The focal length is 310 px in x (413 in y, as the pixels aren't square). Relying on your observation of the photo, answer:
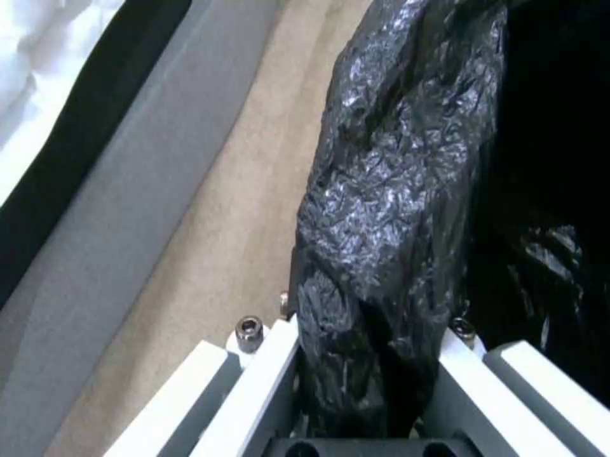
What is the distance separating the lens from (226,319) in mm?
502

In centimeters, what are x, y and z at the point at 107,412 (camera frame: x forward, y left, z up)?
(47.7, 31.1, -20.9)

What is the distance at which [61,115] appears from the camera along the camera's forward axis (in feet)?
1.03

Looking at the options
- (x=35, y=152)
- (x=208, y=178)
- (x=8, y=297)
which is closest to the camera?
(x=35, y=152)

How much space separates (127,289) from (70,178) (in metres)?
0.18

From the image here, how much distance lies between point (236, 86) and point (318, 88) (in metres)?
0.18

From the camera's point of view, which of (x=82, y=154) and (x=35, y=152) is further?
(x=82, y=154)

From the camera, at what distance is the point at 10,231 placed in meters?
0.33

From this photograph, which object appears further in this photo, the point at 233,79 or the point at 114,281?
the point at 233,79

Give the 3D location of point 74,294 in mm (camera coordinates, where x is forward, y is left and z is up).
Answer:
(445, 336, -68)

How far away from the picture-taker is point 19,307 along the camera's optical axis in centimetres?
38.4

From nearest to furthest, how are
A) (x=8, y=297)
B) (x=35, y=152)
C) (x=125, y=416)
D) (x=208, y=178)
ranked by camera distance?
(x=35, y=152)
(x=8, y=297)
(x=125, y=416)
(x=208, y=178)

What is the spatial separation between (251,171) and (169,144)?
0.15 meters

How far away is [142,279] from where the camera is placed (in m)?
0.55

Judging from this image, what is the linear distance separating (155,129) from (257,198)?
0.19 meters

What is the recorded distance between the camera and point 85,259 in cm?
44.6

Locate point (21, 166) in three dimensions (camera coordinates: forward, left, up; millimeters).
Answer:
(296, 275, 47)

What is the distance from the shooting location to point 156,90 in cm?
49.4

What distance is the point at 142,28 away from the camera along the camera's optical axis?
1.508ft

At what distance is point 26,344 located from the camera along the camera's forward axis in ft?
1.32

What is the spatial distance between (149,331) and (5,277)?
0.694 ft

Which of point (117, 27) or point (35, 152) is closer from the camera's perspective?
point (35, 152)

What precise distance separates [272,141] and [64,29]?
0.37m
